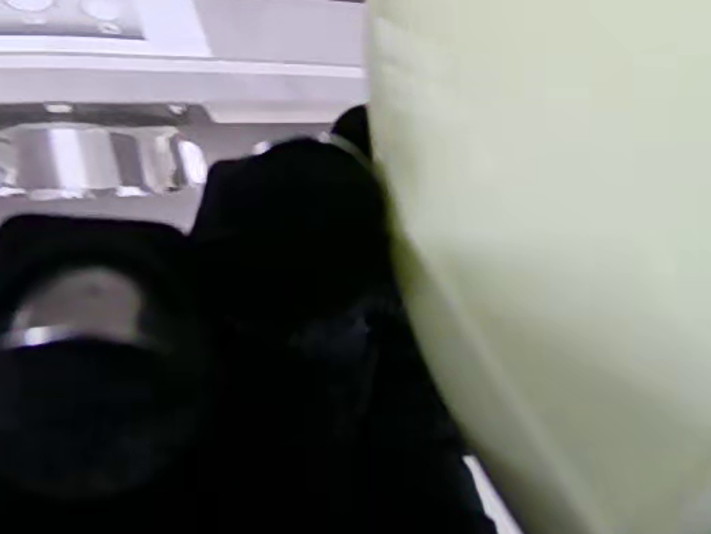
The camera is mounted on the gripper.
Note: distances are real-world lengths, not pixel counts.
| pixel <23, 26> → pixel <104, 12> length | 0.05 meters |
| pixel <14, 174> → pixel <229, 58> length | 0.16 meters |
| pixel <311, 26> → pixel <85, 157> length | 0.20 meters |
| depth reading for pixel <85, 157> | 0.37 meters |
